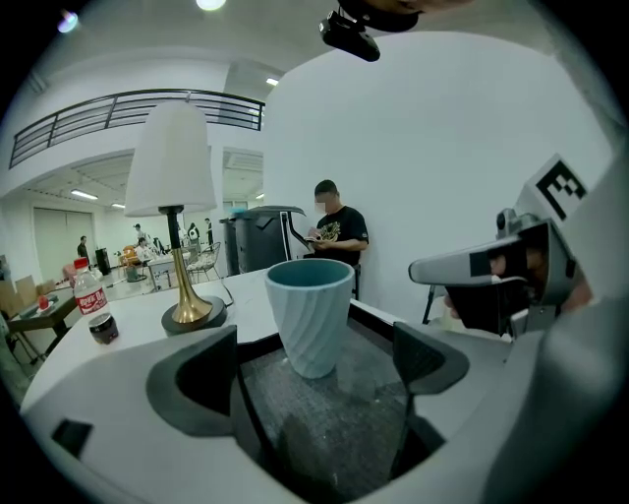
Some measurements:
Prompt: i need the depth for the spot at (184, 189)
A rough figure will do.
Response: Around 15cm.

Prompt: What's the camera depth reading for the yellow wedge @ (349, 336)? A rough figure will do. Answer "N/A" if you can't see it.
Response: N/A

